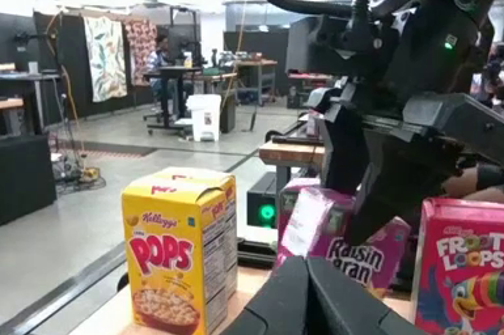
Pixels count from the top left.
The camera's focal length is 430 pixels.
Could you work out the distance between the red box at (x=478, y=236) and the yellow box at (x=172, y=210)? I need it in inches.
It comes to 8.8 in.
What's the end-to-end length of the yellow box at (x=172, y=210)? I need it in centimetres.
It's 13.1 cm long.
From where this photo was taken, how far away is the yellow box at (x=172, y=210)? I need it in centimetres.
32.5 cm, roughly.
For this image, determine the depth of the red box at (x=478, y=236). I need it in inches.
That's 11.5 in.
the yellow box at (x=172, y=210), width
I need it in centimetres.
Just about 8.1 cm.
